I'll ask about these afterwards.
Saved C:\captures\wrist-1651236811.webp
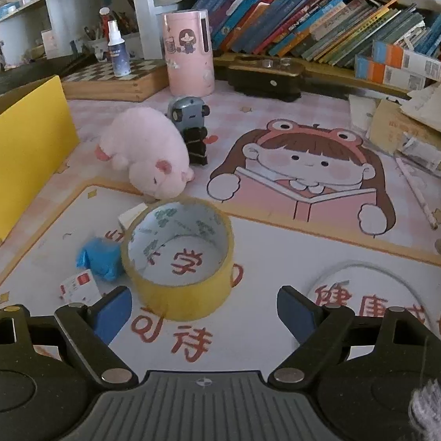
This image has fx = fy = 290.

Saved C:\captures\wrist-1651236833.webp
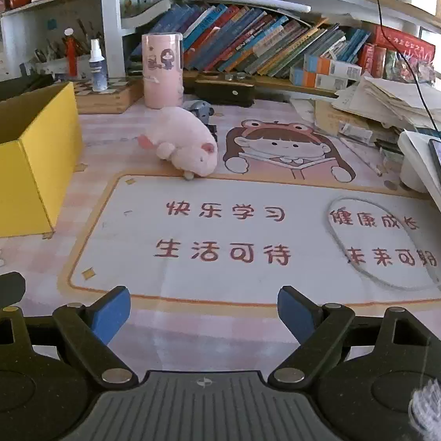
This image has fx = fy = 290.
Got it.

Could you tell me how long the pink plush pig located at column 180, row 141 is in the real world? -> Approx. 10.2 cm
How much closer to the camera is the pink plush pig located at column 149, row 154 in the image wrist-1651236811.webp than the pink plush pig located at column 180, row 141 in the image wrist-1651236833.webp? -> 8.3 cm
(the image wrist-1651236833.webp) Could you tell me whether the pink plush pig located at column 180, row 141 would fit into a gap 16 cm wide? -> Yep
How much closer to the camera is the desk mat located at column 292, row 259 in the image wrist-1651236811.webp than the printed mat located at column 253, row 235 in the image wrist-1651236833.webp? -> 6.9 cm
